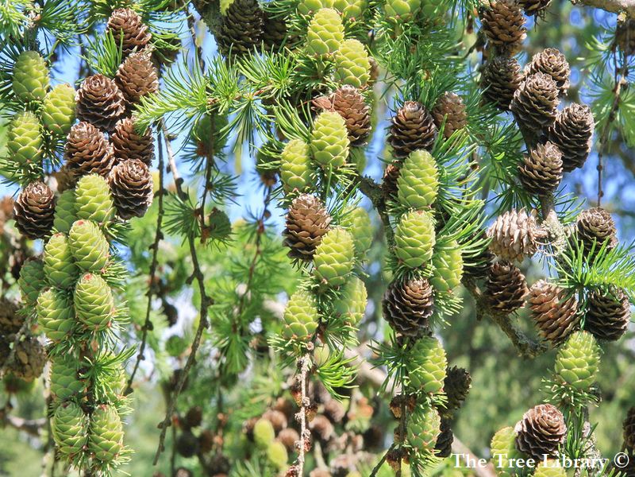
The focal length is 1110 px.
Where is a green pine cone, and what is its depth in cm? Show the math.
Position in the image: (579, 360)
Opposite edges: (575, 387), (583, 331)
Span in the image = √((583 - 575)² + (387 - 331)²) = 57 px
Physical span ≈ 3.0 cm
Depth = focal length × physical span / span in the image = 1110 × 3.0 / 57 = 58.4 cm
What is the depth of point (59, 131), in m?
0.62
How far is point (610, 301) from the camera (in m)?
0.59
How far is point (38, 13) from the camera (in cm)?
65.1
